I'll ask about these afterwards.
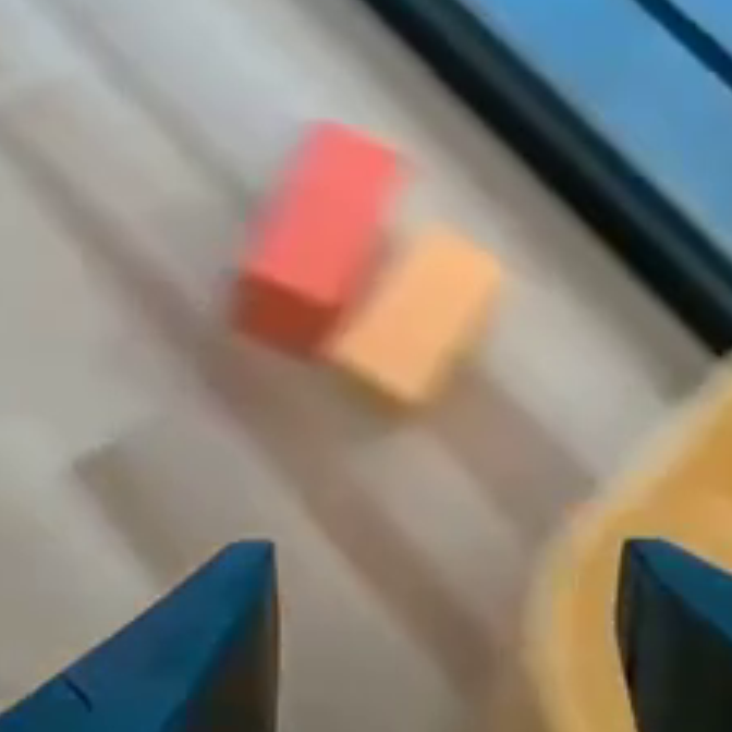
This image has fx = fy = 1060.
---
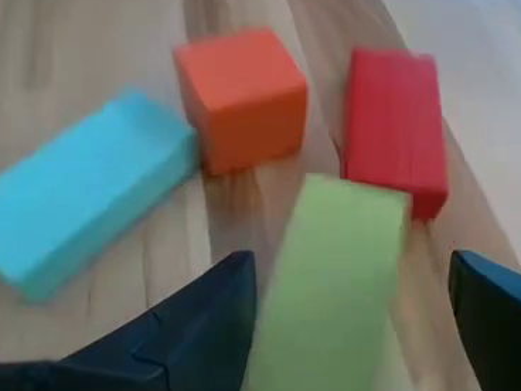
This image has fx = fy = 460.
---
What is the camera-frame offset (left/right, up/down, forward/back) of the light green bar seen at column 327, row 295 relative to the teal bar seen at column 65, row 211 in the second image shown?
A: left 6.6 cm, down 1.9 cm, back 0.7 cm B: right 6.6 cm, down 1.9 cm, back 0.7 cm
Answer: B
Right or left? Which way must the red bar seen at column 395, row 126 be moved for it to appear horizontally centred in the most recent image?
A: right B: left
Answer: B
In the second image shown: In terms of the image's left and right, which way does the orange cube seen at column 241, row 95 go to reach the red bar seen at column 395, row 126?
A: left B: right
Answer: B
